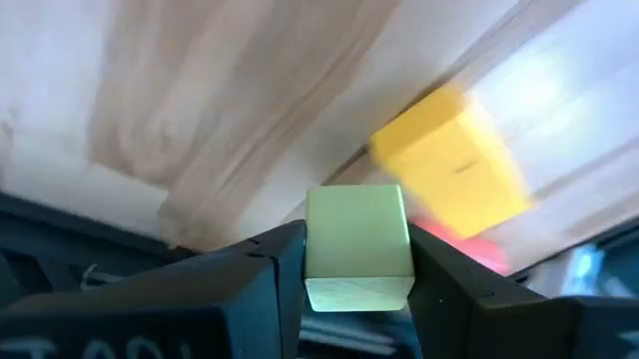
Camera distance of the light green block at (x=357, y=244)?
About 93 mm.

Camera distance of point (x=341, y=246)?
About 93 mm.

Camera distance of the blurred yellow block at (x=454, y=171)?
About 114 mm.

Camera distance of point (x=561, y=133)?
About 124 mm.

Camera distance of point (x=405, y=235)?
About 93 mm.

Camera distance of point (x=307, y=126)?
About 111 mm.

